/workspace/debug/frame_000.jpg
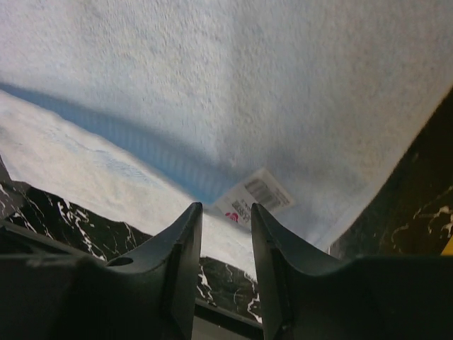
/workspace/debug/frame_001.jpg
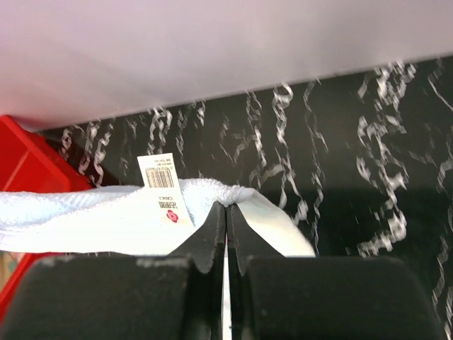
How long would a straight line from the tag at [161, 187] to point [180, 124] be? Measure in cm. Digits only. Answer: 31.3
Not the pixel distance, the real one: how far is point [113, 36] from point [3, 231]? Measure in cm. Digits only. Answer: 23.7
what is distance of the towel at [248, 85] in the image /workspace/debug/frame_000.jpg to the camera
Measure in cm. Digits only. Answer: 14.6
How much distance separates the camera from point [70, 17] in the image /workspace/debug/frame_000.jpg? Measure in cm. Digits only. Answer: 16.6
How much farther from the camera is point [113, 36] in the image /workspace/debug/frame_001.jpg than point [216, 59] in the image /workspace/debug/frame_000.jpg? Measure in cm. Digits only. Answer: 18.0
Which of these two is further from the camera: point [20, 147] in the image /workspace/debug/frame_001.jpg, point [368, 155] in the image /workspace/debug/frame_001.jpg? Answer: point [20, 147] in the image /workspace/debug/frame_001.jpg
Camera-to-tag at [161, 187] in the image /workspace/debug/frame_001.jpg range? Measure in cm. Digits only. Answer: 16.7
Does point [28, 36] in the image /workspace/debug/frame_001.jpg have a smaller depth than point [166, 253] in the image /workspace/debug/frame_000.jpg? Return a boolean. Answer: False
